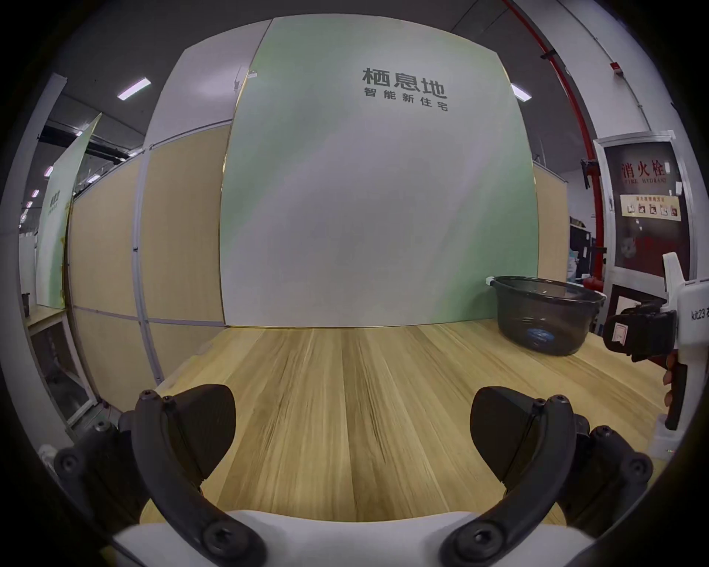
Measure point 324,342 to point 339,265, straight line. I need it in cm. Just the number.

20.6

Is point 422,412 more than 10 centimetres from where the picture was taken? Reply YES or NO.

YES

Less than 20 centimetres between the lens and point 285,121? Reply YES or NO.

NO

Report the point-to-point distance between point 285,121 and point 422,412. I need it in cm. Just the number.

77.0

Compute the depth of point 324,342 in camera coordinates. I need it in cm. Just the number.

50.4

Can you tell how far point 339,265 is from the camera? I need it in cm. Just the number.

56.4

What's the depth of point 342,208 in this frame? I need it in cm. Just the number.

54.1

